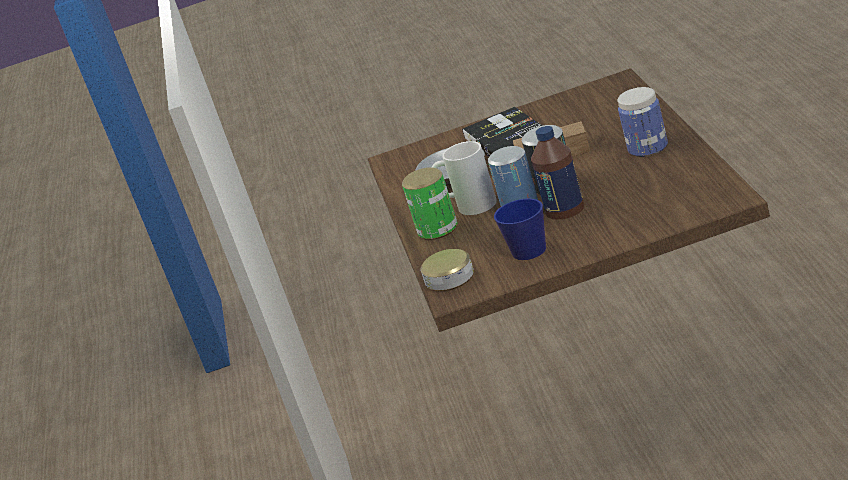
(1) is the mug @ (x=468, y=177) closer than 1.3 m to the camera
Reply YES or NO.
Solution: NO
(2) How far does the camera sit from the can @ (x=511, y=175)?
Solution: Somewhere near 2.5 m.
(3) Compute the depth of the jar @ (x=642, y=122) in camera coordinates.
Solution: Roughly 2.6 m.
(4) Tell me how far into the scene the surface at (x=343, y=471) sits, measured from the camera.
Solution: Its depth is about 3.0 m.
